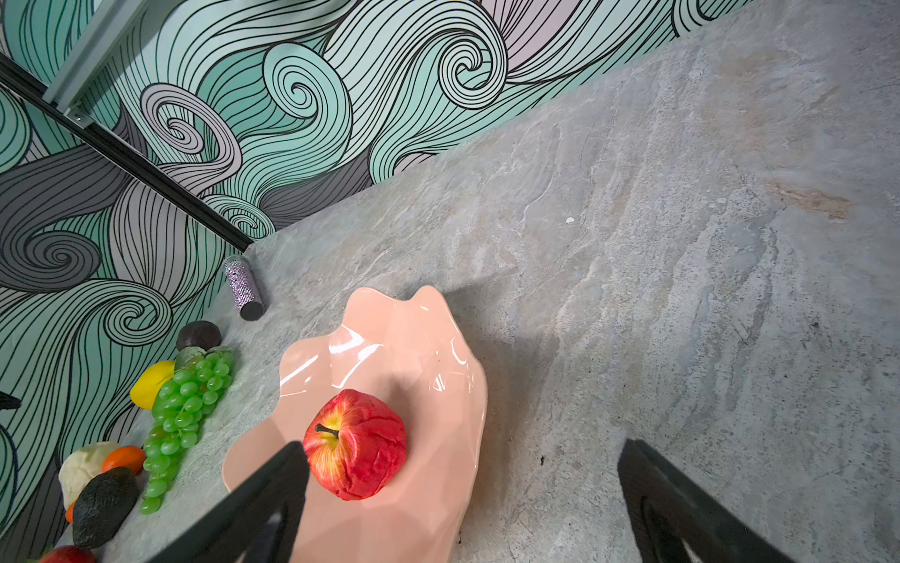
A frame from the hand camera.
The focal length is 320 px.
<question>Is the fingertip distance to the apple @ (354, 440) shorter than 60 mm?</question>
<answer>No.</answer>
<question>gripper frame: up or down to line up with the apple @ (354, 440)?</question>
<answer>down</answer>
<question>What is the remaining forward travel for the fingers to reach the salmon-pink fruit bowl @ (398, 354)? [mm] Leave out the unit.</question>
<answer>184</answer>
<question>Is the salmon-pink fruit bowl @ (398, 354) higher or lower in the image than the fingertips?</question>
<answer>Higher.</answer>
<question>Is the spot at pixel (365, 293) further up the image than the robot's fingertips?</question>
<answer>Yes.</answer>
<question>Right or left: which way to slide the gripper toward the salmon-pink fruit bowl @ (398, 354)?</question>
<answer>left</answer>
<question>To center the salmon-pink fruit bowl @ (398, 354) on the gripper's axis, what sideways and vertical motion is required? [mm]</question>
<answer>left 60 / down 116</answer>
